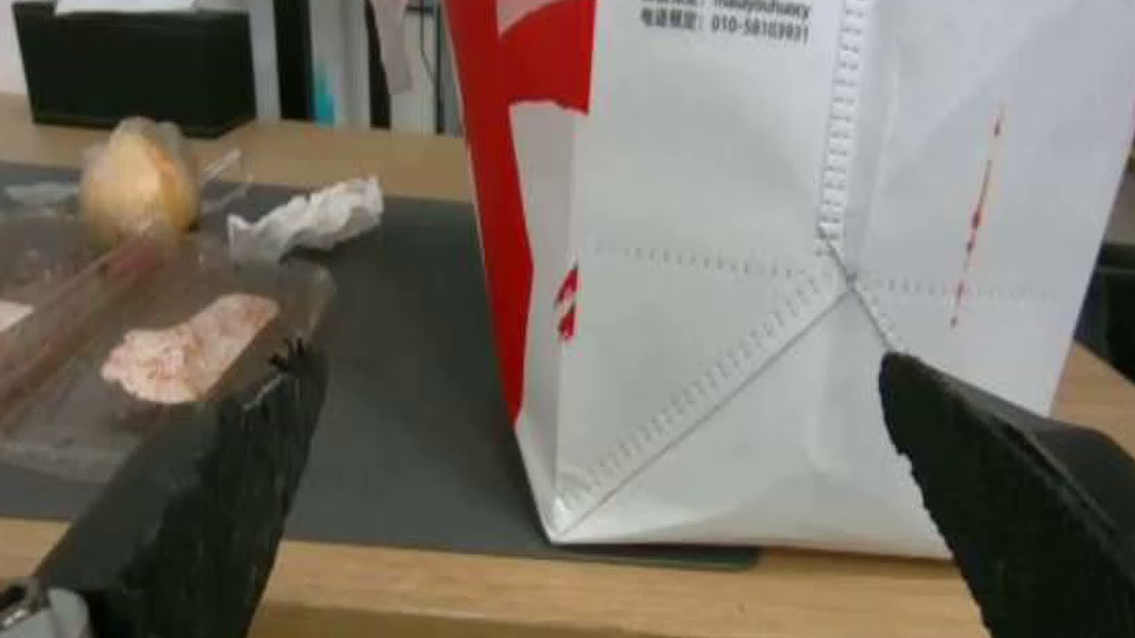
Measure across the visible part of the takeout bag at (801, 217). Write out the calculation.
Real size ≈ 24.1 cm
Edges: (478, 217), (1106, 217)
Apparent size = 1106 - 478 = 628 px
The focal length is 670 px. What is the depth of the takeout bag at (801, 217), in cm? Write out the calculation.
Depth = focal length * real size / apparent size = 670 * 24.1 / 628 = 25.7 cm
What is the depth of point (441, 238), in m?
0.55
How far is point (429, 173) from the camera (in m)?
0.69
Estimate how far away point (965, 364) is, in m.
0.25
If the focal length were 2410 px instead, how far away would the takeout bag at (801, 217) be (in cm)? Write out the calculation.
Depth = focal length * real size / apparent size = 2410 * 24.1 / 628 = 92.5 cm
